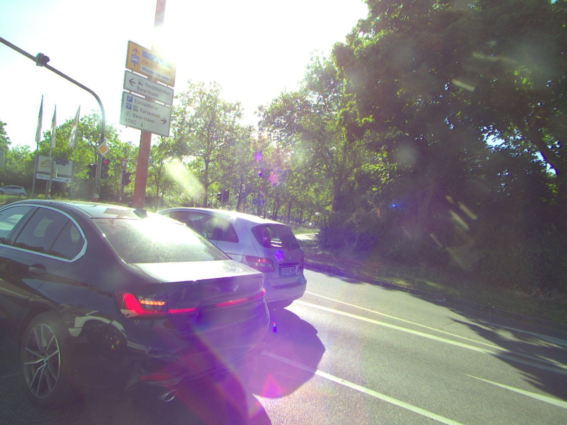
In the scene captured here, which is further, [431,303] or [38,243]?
[431,303]

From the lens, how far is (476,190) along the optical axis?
633 inches

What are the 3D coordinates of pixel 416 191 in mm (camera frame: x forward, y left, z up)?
(13126, -4847, 733)

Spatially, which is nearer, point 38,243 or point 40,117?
point 38,243

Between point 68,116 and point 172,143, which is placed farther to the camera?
point 68,116

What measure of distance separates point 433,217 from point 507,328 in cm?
892

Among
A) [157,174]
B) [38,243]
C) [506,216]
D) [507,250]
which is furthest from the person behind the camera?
[157,174]

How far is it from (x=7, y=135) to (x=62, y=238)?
2742 inches

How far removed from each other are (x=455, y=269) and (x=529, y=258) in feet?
6.93

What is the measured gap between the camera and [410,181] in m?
13.1

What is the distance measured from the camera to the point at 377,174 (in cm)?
1494

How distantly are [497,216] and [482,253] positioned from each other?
149 inches

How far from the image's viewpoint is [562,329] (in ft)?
27.6

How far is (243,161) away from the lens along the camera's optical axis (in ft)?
115

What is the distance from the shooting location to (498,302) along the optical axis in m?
9.94

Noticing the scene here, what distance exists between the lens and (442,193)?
15.8m

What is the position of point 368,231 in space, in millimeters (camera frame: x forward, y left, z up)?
(15622, -3707, -799)

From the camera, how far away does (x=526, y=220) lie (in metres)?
13.5

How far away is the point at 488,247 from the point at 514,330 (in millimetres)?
5791

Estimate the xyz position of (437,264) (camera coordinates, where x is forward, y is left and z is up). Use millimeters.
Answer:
(13570, -5811, -1881)

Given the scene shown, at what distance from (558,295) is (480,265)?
7.13 feet

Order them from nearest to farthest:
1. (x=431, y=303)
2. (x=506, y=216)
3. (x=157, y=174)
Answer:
(x=431, y=303)
(x=506, y=216)
(x=157, y=174)

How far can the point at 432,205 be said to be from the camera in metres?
16.8
